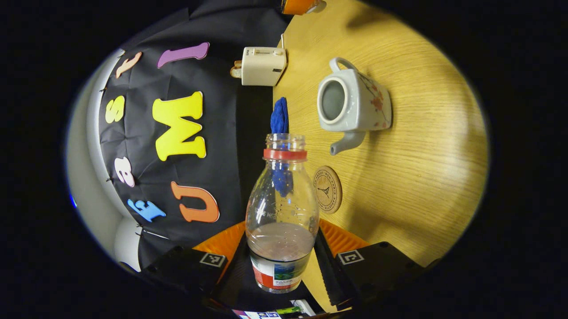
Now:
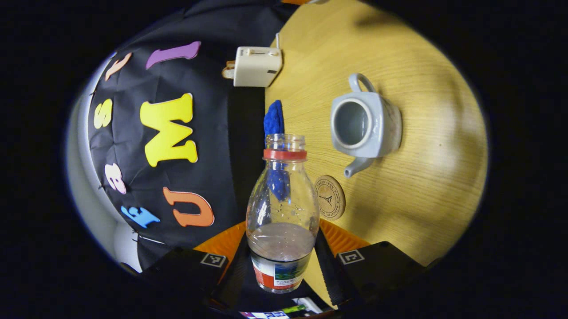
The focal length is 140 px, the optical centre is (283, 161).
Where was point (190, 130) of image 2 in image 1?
[199, 126]
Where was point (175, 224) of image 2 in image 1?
[181, 219]
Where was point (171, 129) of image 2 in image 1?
[182, 125]
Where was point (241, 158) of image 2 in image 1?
[248, 155]
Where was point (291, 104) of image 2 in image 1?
[294, 99]
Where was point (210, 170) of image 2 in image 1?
[217, 166]
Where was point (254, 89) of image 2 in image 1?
[261, 88]
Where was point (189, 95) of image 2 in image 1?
[199, 93]
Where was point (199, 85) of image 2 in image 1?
[208, 84]
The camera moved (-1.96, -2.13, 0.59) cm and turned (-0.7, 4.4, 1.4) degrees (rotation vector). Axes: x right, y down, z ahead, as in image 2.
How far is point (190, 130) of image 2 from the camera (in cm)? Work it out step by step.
Match in image 1: (199, 126)
Lens distortion: too large to triangulate
Depth by eye ≈ 49.3 cm
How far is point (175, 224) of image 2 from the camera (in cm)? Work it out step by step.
Match in image 1: (181, 219)
Lens distortion: too large to triangulate
Depth by eye ≈ 56.5 cm
